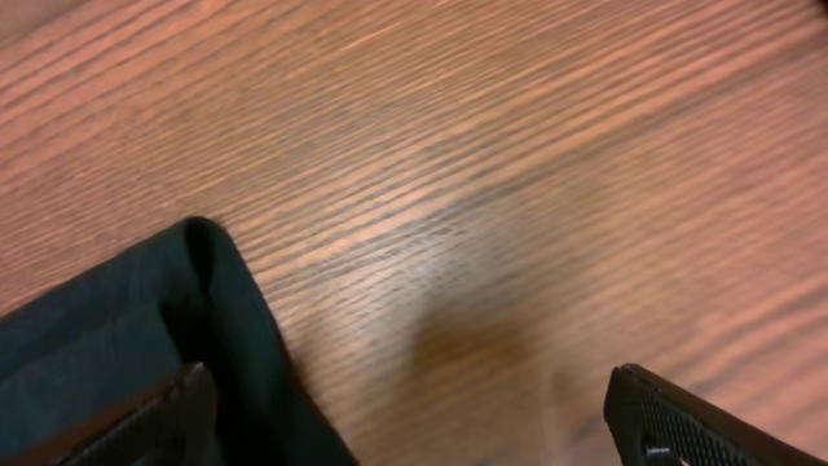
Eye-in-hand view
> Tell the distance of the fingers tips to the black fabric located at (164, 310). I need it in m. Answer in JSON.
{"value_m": 0.116}
